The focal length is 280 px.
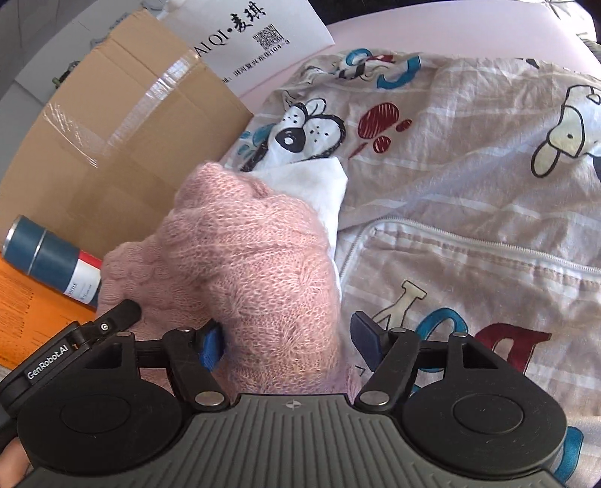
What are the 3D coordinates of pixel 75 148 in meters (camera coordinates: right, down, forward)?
(-0.290, -0.138, 0.278)

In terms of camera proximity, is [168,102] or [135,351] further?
[168,102]

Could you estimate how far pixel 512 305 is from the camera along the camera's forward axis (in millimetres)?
111

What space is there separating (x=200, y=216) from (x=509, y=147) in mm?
177

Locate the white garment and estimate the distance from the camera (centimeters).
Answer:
[319, 184], 19.2 centimeters

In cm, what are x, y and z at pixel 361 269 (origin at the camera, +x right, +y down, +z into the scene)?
(4.8, 1.3, 18.7)

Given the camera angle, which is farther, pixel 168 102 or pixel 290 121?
pixel 168 102

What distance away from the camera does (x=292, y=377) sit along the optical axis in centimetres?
9.9

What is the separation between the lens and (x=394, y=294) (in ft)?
0.54

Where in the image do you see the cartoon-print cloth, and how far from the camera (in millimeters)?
(470,169), 145 millimeters

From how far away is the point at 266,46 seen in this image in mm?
417

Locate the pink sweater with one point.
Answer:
[255, 263]

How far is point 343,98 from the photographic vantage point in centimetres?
27.2

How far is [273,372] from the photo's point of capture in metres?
0.10

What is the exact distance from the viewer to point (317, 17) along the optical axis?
38.2cm

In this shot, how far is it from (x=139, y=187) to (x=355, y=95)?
315 millimetres

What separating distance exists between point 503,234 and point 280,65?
507 millimetres

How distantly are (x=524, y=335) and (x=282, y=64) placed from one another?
0.56m

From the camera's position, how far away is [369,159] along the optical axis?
0.694 feet

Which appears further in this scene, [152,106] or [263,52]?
[263,52]
